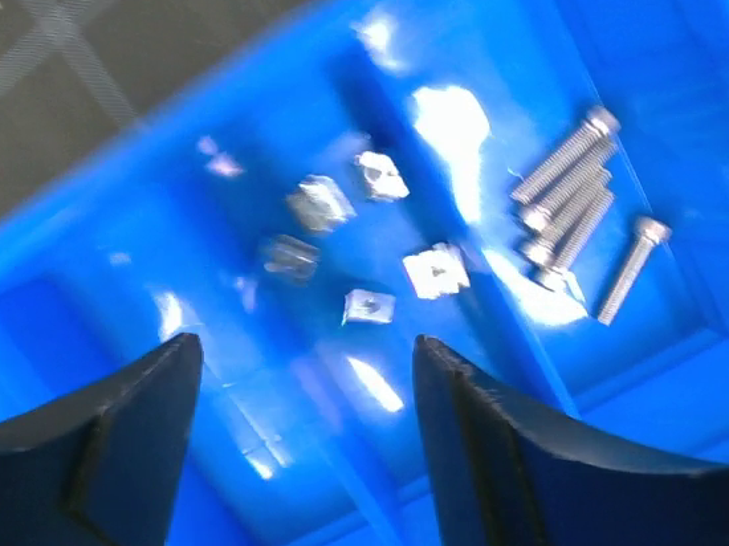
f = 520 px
Input: Judging by the camera image, is 'the gripper is not to the right of the screw at x=651, y=233' false or true?
Output: True.
Input: Moving the screw at x=651, y=233 which way, right or left, would make it more off-centre in the picture?
Output: Right.
